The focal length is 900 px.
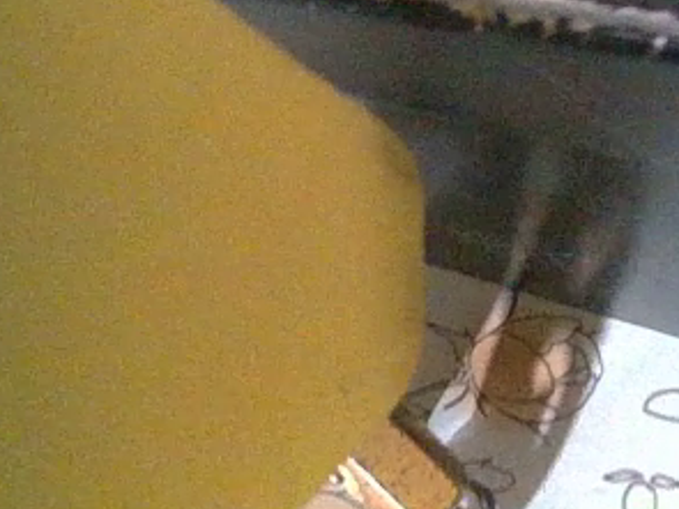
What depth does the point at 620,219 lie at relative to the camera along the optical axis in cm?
9.4

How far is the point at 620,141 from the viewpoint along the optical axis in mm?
75

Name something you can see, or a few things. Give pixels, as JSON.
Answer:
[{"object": "brass padlock", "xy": [415, 475]}]

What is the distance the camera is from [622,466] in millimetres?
122

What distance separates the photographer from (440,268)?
0.141 metres

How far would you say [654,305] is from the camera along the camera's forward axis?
0.375ft

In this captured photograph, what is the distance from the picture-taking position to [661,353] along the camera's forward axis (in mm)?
124

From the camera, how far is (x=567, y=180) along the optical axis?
0.090m

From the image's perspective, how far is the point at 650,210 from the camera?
89 mm
